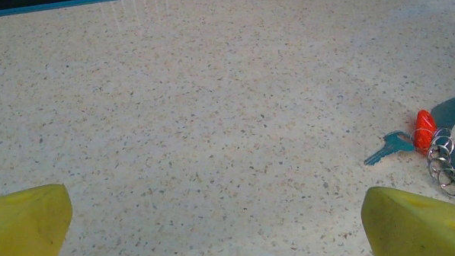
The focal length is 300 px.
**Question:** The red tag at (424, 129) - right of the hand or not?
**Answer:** Yes.

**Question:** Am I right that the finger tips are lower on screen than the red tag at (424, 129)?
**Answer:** Yes.

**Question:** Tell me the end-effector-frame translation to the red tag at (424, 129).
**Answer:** 184 mm to the right; 73 mm down; 150 mm forward.

